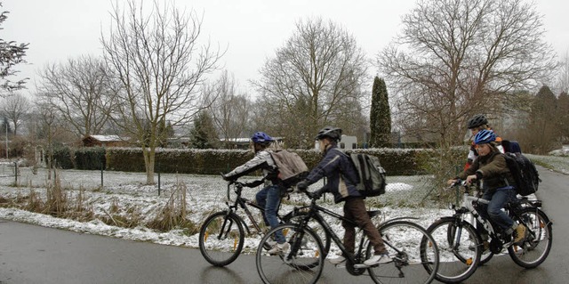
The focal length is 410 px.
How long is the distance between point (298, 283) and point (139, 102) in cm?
1381

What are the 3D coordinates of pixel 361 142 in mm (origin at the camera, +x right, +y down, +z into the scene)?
(8667, 0, 46156)

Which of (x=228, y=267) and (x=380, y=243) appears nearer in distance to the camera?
(x=380, y=243)

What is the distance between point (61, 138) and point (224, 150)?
22.9 meters

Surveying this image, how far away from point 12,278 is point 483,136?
18.8 ft

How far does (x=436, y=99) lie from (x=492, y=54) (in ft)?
63.8

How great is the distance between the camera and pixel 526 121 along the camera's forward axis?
36.0 m

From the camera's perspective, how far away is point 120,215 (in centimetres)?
861

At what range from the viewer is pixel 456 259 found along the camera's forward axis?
4555 mm

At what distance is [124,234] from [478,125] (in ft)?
19.5

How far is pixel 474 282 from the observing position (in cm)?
437

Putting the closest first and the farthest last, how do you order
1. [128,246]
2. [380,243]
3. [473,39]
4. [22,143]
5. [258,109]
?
[380,243] < [128,246] < [473,39] < [22,143] < [258,109]

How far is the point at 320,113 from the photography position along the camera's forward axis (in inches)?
1257

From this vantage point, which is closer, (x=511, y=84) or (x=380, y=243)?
(x=380, y=243)

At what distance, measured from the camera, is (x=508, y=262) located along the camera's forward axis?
16.6 ft

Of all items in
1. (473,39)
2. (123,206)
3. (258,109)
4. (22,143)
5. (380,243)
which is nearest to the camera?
(380,243)

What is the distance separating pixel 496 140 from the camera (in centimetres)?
525

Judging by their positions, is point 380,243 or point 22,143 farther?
point 22,143

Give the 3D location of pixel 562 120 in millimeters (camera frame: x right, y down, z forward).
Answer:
(25143, -1931, 37062)

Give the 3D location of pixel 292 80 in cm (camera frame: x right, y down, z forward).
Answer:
(59, -479, 3200)

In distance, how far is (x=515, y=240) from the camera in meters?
4.75

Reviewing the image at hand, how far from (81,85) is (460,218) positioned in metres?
45.5

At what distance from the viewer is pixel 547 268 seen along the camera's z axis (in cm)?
482
